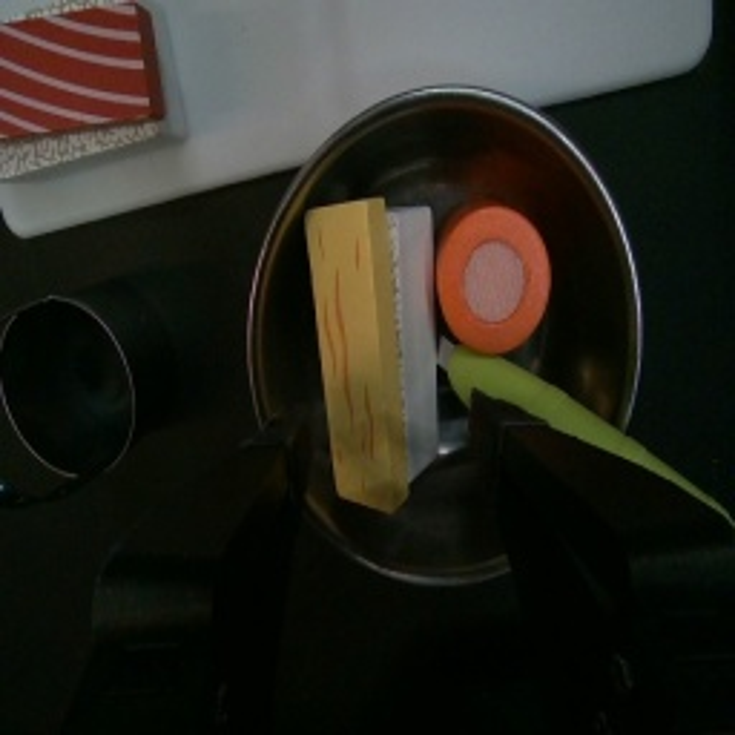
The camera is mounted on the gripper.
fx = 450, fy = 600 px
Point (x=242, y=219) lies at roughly 0.18 metres from the camera.
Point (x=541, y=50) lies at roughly 0.15 metres from the camera.
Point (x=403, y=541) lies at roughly 0.16 metres from the camera.
